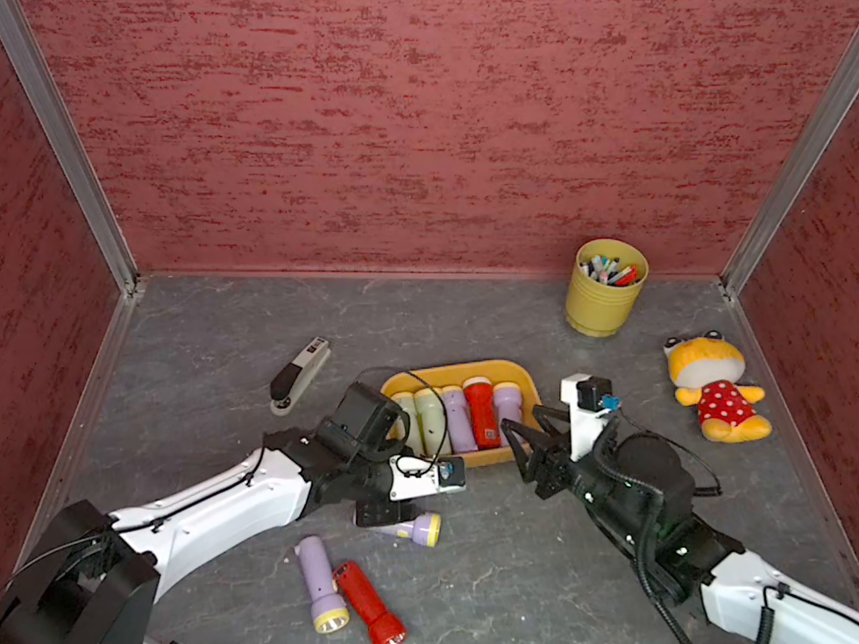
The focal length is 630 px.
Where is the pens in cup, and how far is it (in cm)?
(611, 272), 109.9 cm
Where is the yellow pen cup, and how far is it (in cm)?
(605, 289), 103.4 cm
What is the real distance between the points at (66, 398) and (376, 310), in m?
0.55
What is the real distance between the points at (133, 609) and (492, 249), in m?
0.93
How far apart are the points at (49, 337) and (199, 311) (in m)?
0.26
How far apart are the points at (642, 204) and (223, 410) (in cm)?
81.3
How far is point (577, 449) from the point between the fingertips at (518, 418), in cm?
9.7
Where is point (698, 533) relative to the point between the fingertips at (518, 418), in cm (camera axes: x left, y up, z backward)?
-15.1, -9.4, 16.4
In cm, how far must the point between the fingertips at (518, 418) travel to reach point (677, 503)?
24.2
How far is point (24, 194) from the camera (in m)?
0.94
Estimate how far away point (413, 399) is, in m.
1.00
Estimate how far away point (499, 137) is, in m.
1.02
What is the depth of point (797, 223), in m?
1.09
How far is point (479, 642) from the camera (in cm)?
81.8
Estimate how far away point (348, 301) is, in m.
1.20
